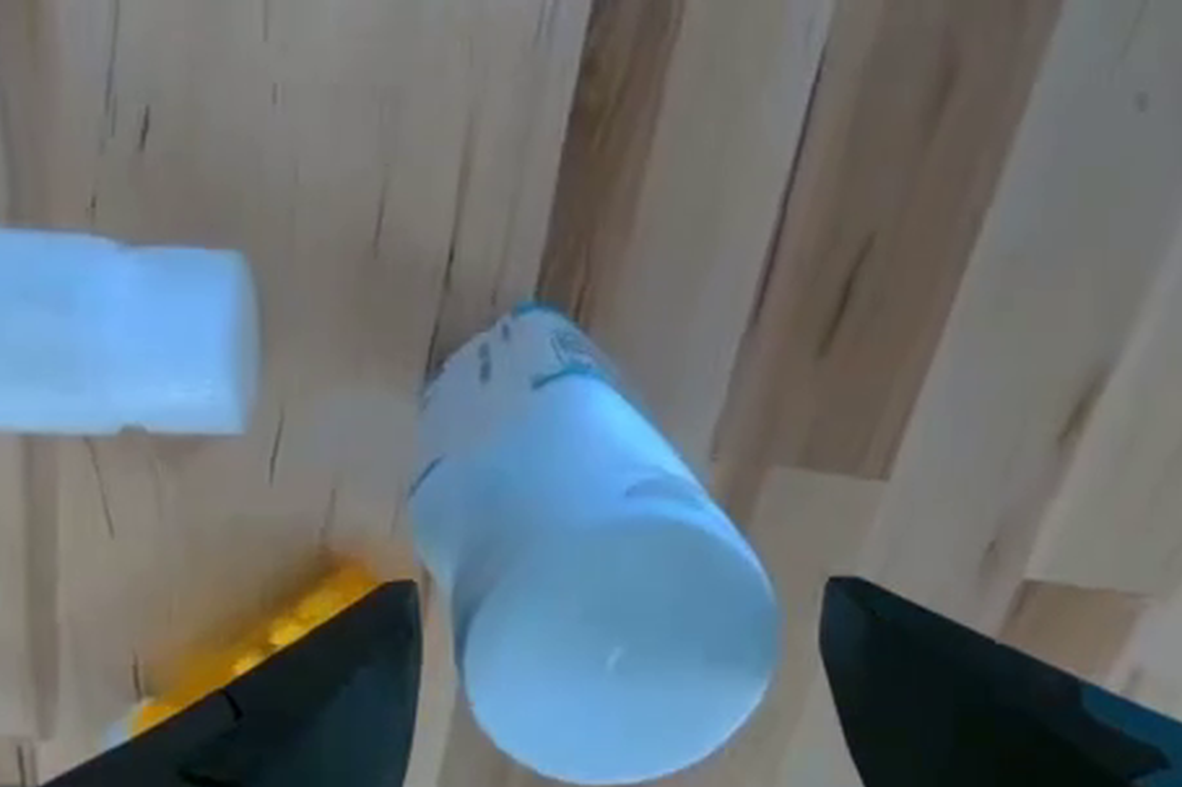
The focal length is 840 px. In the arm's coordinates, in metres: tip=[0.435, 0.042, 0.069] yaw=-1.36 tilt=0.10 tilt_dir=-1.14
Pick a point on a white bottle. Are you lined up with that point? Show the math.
White bottle: pixel (591, 611)
Where the gripper would land: (634, 613)
Offset right in the image ~ -0.008 m
Offset up in the image ~ 0.008 m
Image right, in the arm's axes = (cos(yaw), sin(yaw)) = (cos(-1.36), sin(-1.36)) = (0.209, -0.978)
Image up, in the arm's axes = (-sin(yaw), cos(yaw)) = (0.978, 0.209)
Move = offset right * image right + offset up * image up = -0.008 * (0.209, -0.978) + 0.008 * (0.978, 0.209) = (0.006, 0.009) m
Target = tip + move = (0.435, 0.042) + (0.006, 0.009) = (0.441, 0.051) m
Length of the move = sqrt(0.006**2 + 0.009**2) = 0.011 m
Lined up (within 0.02 m)? 0.011 < 0.02, so yes
